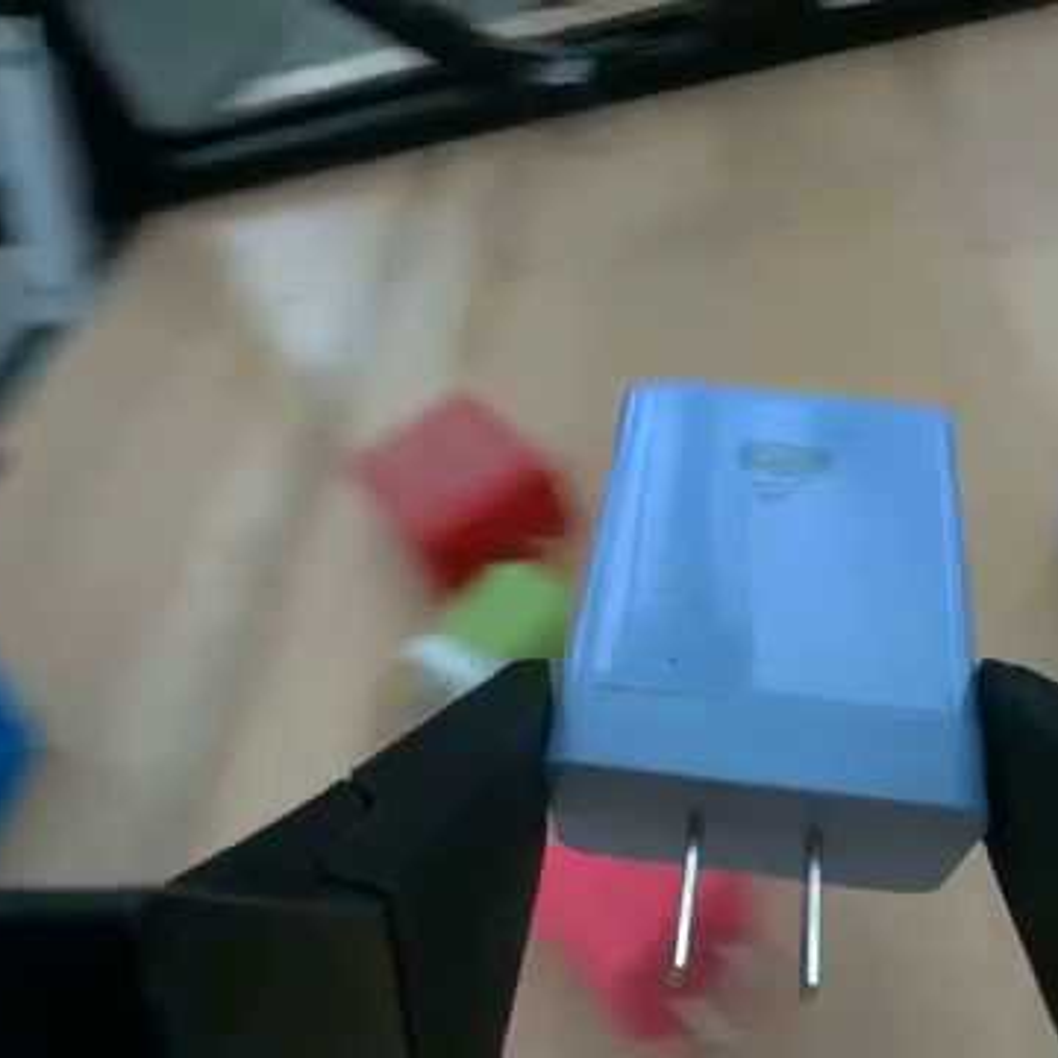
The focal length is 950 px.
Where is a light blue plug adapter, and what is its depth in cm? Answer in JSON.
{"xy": [780, 636], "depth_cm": 10.1}
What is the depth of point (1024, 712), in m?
0.090
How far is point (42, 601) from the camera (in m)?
0.315
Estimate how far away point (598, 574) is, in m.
0.106
